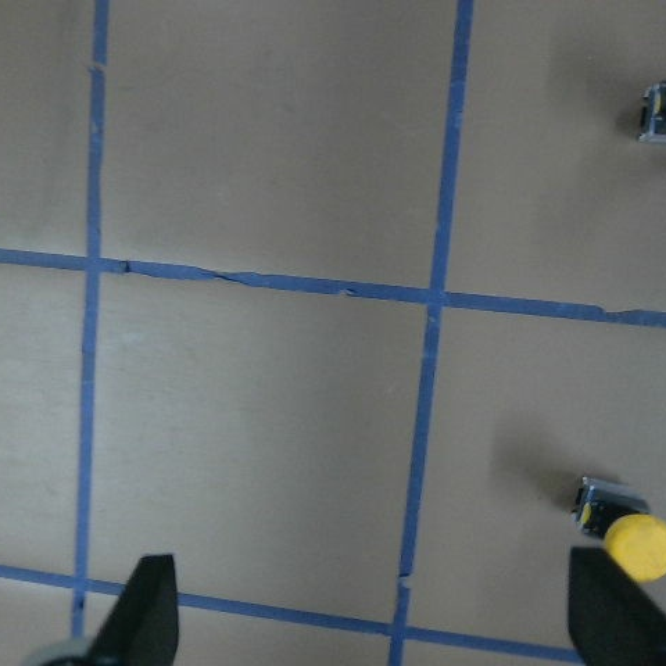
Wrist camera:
how far ahead of the gripper tips is the yellow button at (640, 541) along its axis
=> 21.7 centimetres
Which way is the yellow button at (640, 541), left or right of the gripper jaws?
=> Right
